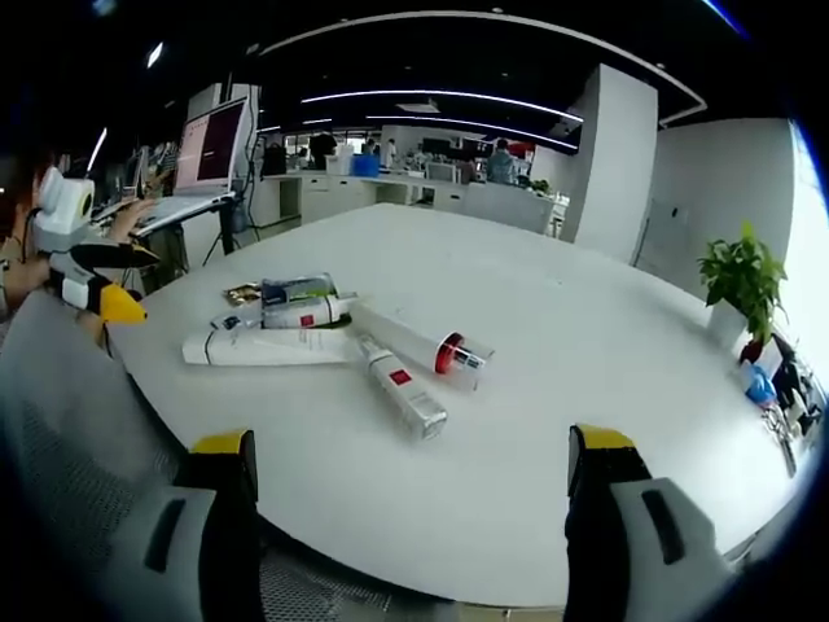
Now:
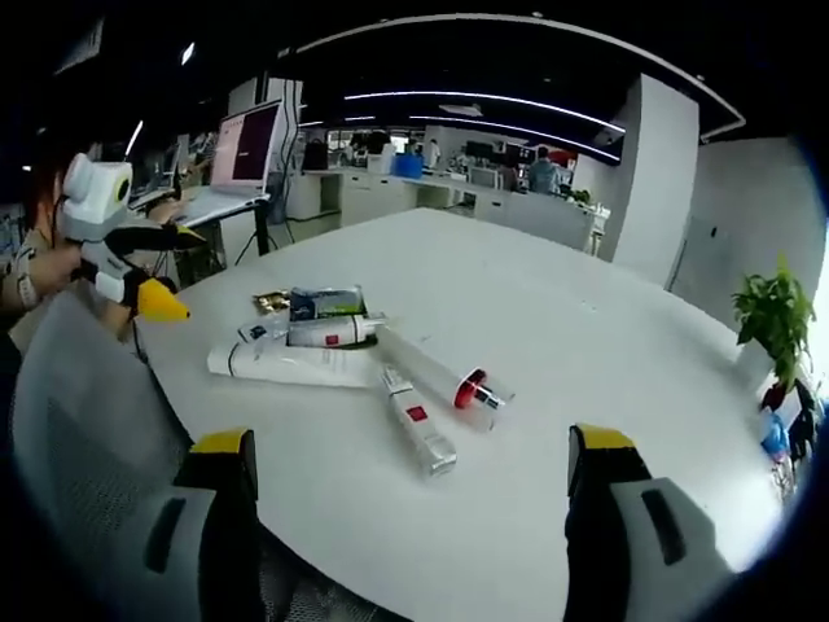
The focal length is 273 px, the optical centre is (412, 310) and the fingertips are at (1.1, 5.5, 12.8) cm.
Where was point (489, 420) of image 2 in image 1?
[472, 381]
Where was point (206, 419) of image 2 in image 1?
[186, 409]
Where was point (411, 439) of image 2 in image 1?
[396, 403]
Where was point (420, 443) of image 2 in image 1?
[405, 406]
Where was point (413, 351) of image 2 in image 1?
[388, 323]
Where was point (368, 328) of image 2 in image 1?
[341, 307]
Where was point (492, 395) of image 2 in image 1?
[472, 356]
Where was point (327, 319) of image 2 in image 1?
[300, 302]
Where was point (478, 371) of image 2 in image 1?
[455, 334]
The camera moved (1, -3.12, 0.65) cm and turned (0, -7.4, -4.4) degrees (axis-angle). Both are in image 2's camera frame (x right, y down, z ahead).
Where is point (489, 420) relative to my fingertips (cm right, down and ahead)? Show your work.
In image 1: (472, 381)
Lens distortion: too large to triangulate
Depth by eye ≈ 25.4 cm
Right of the camera ≈ 7.8 cm
Down from the camera ≈ 11.2 cm
From the fingertips = (right, down, depth) - fingertips = (7.8, 11.2, 25.4) - (1.1, 5.5, 12.8) = (6.7, 5.7, 12.6) cm
Between the fingers? no
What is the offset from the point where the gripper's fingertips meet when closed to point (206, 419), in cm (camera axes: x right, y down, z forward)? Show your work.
In image 1: (186, 409)
Lens distortion: too large to triangulate
Depth by eye ≈ 20.1 cm
Right of the camera ≈ -20.8 cm
Down from the camera ≈ 11.0 cm
From the fingertips = (right, down, depth) - fingertips = (-20.8, 11.0, 20.1) - (1.1, 5.5, 12.8) = (-21.9, 5.5, 7.3) cm
Between the fingers? no
